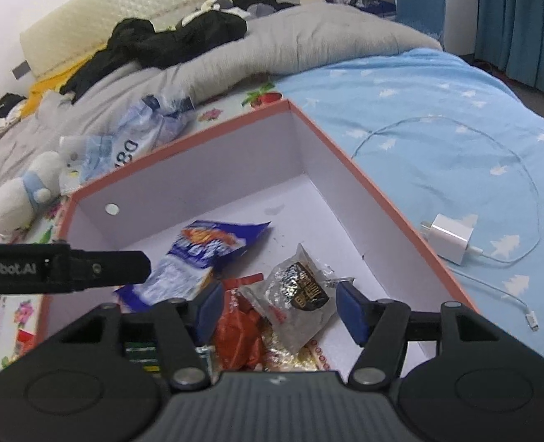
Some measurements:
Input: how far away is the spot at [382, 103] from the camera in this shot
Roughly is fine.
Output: 49 cm
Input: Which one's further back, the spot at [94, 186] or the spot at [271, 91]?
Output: The spot at [271, 91]
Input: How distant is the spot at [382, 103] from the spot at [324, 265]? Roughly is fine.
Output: 35 cm
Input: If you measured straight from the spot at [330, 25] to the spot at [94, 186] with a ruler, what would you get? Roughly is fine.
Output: 64 cm
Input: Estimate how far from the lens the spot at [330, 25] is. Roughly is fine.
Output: 63 cm
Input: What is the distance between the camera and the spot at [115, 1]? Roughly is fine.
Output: 126 cm
